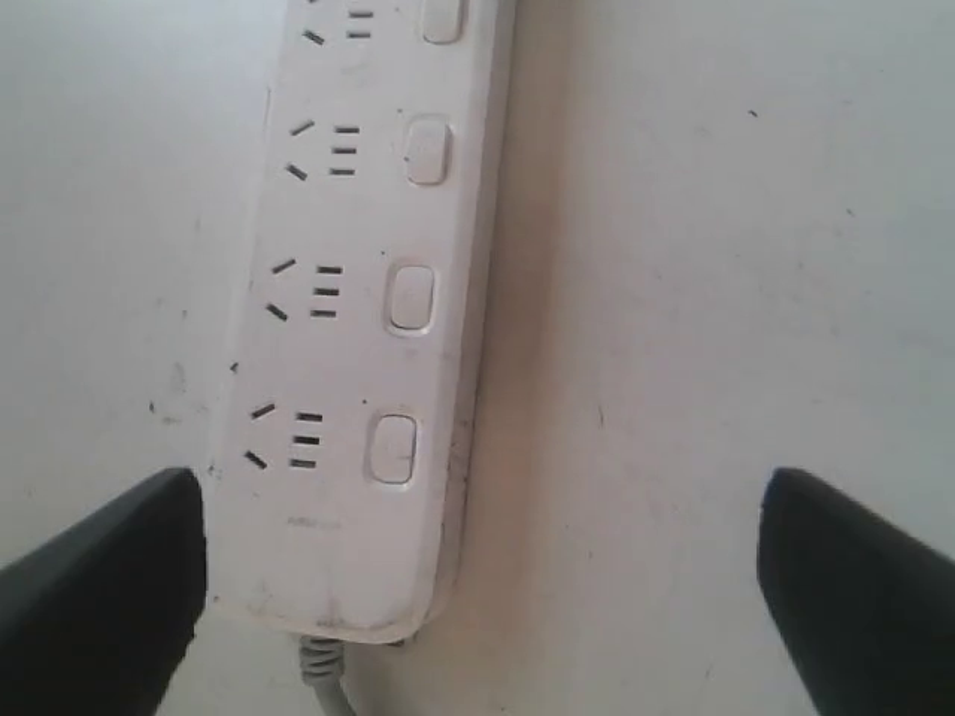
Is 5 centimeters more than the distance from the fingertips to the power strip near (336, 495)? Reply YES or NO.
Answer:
NO
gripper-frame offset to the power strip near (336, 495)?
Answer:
left by 3.9 centimeters; down by 4.0 centimeters; forward by 6.7 centimeters
